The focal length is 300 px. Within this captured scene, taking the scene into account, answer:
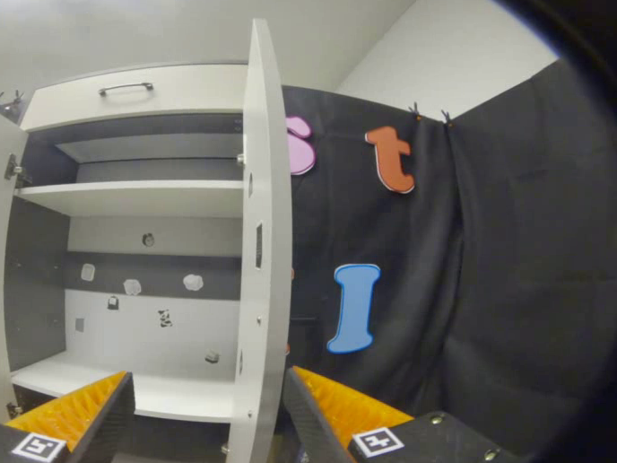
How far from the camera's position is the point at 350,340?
78.3cm

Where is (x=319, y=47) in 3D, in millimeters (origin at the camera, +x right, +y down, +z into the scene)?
(202, -1307, 1499)

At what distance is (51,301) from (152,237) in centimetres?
33.2

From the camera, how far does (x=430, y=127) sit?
0.998 m

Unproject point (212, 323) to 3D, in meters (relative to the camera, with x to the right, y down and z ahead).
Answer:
(-0.229, 0.260, 0.648)

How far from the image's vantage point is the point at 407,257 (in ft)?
2.824

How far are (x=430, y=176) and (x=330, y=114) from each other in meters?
0.406

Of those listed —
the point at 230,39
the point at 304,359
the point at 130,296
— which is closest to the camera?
the point at 130,296

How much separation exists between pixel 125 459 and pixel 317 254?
0.875 metres

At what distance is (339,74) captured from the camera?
1.815 meters

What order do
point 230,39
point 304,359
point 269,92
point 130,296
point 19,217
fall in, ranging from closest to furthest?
point 269,92 < point 19,217 < point 130,296 < point 304,359 < point 230,39

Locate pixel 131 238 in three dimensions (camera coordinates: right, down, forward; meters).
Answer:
(-0.437, 0.014, 0.615)

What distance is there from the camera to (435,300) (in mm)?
871

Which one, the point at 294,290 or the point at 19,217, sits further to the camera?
the point at 294,290

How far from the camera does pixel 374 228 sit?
0.843m

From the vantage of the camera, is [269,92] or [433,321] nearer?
[269,92]

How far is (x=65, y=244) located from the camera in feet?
1.777

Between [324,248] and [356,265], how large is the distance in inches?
4.34

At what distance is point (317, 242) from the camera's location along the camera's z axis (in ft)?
2.612

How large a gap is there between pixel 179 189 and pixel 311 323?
54.1cm

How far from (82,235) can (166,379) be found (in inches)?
19.03

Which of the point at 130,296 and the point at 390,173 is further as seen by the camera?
the point at 390,173

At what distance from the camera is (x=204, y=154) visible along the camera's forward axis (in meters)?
0.645
